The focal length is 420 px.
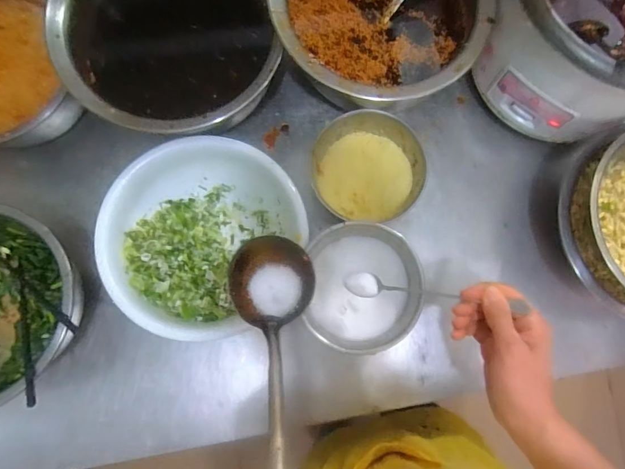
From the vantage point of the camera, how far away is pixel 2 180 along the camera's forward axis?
2.070ft

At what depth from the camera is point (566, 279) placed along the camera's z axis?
57.1 cm

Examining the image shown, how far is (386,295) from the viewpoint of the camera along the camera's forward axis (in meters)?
0.54

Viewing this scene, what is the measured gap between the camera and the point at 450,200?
600 mm

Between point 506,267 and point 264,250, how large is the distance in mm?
354

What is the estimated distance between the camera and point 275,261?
47.5cm

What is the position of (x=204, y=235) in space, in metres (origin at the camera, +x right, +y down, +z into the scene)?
(-0.145, 0.002, 0.592)

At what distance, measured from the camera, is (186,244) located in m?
0.58

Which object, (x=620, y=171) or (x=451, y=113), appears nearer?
(x=620, y=171)

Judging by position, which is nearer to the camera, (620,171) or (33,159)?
(620,171)

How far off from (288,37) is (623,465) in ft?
5.57

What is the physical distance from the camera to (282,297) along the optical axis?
18.58 inches

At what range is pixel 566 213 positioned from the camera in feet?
1.65

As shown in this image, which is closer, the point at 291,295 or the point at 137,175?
the point at 291,295

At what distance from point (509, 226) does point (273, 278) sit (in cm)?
36.1

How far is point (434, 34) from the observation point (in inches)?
21.30

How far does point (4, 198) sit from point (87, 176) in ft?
0.37

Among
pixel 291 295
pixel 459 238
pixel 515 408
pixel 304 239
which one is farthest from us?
pixel 459 238

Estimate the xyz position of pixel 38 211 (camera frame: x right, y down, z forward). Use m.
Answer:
(-0.382, -0.033, 0.629)

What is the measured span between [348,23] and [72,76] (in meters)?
0.33

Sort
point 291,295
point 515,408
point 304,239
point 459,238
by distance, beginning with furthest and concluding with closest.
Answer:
point 459,238, point 304,239, point 291,295, point 515,408

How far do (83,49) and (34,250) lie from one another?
0.27 metres

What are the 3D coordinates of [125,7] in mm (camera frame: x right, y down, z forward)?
(-241, -295, 572)
